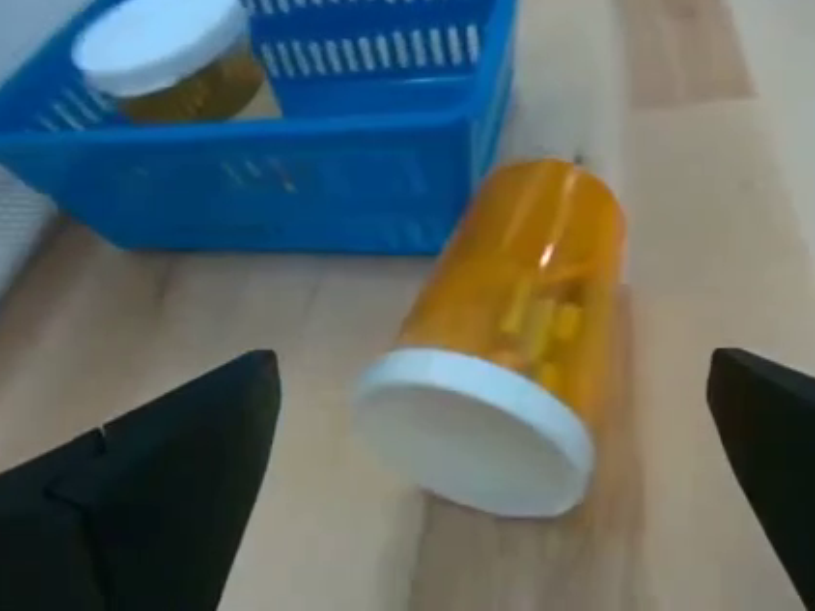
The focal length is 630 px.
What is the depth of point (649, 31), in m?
0.25
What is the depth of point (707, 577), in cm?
12.0
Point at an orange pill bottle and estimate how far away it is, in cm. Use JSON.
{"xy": [477, 399], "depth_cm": 10.5}
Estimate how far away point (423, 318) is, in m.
0.12
